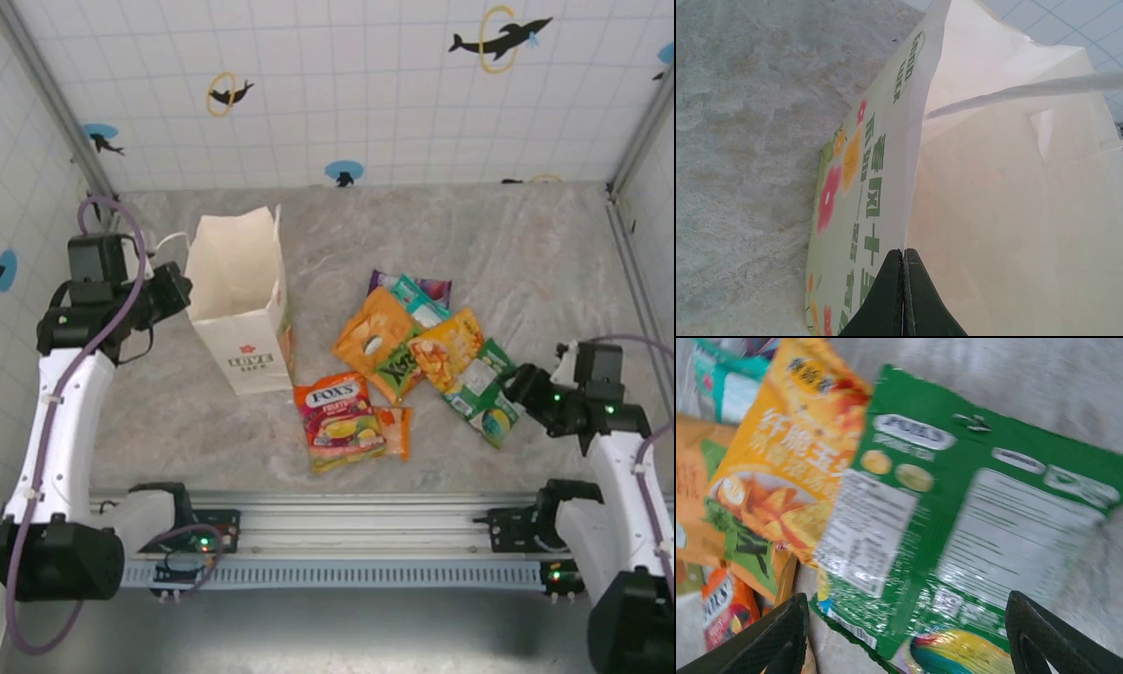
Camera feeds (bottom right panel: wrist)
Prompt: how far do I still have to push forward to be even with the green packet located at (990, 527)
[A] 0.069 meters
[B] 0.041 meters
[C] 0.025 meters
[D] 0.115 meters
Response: [B] 0.041 meters

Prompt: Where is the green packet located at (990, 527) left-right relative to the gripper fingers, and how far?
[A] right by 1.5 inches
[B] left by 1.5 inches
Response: [A] right by 1.5 inches

